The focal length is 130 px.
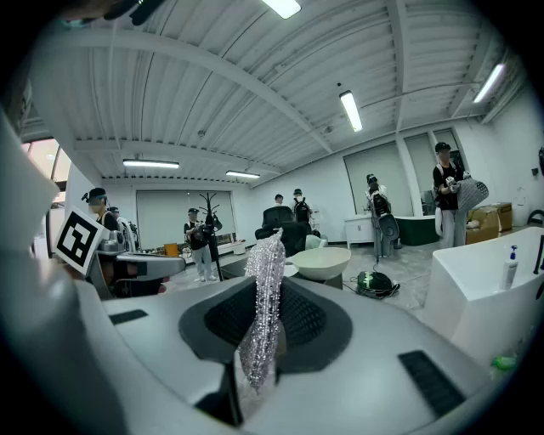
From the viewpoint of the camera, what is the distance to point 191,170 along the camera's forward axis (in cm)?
343.0

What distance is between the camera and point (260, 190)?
5.369 metres

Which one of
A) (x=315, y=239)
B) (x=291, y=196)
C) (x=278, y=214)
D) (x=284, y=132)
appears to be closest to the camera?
(x=278, y=214)

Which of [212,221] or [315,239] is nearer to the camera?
[315,239]

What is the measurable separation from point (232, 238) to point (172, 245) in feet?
7.215

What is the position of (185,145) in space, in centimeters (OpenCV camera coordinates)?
(-180.2, -146.2, 224.3)

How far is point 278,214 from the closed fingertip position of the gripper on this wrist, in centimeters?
109.8

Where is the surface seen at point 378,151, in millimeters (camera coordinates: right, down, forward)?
(2852, -1662, 2595)

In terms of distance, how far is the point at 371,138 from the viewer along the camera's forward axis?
2.455 m

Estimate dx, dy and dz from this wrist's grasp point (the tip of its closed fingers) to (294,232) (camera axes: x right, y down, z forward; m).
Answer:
(0.234, 0.118, 1.096)

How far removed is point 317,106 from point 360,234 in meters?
2.878

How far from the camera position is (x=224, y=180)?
15.993ft

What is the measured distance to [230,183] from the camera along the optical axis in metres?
5.169

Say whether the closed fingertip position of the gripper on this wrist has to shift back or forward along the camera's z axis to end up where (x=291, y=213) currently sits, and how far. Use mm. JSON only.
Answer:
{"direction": "forward", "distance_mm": 1127}

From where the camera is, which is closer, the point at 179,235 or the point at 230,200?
the point at 179,235

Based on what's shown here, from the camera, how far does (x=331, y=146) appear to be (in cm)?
319.0

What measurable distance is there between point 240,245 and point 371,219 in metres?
4.038

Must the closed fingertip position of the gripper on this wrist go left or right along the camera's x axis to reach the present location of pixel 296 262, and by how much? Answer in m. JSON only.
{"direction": "right", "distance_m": 0.149}

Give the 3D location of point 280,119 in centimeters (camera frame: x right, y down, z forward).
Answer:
(17.5, -177.2, 206.6)

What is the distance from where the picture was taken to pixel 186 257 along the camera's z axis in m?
3.208

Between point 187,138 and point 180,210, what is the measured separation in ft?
8.555

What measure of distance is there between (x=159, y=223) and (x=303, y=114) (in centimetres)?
479.5

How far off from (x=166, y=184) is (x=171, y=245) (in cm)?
191.6

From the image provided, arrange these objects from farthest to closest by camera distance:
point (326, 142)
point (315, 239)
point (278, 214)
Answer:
point (326, 142) → point (315, 239) → point (278, 214)

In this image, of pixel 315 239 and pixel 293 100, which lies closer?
pixel 315 239

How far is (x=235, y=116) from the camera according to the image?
1795mm

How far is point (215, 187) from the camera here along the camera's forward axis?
15.008 feet
